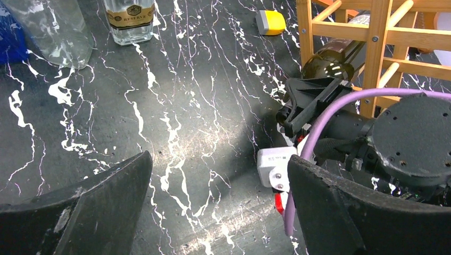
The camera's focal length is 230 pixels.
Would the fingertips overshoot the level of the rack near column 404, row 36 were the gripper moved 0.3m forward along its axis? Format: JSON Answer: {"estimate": true}
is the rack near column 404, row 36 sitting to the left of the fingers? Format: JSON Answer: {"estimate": false}
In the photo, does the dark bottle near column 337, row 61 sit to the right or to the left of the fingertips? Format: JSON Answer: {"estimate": "right"}
